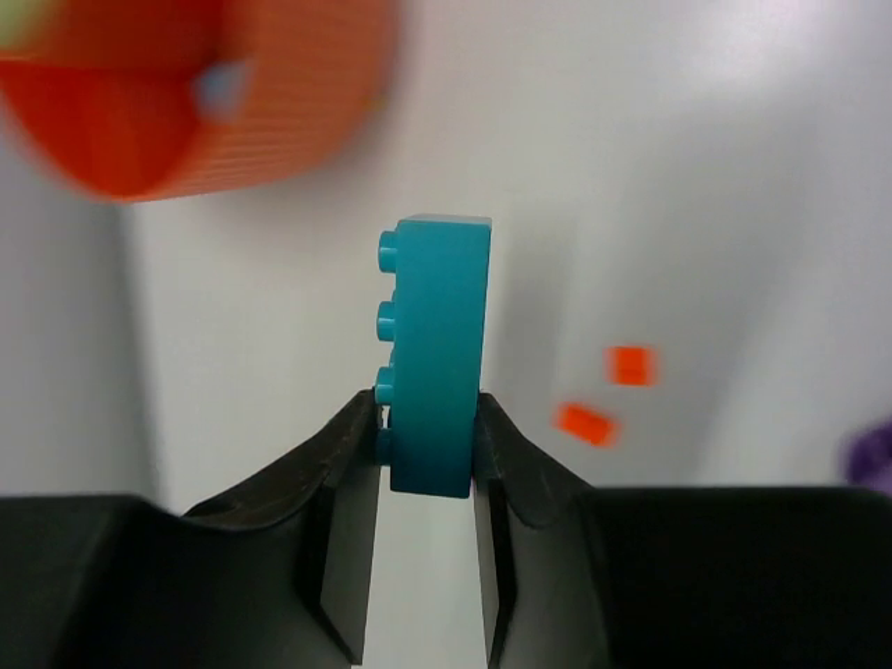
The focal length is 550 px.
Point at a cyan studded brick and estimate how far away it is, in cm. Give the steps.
Location: (438, 356)
Endpoints: (418, 494), (436, 216)
Span in pixels = √((436 - 418)² + (494 - 216)²) = 279 px
Real span ≈ 6.6 cm
Distance from the camera = focal length · real span / span in pixels = 550 · 6.6 / 279 = 13.0 cm
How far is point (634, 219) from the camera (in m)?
0.22
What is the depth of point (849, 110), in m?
0.17
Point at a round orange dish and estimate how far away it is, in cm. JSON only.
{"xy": [195, 84], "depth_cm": 20.5}
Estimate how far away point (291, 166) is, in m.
0.21
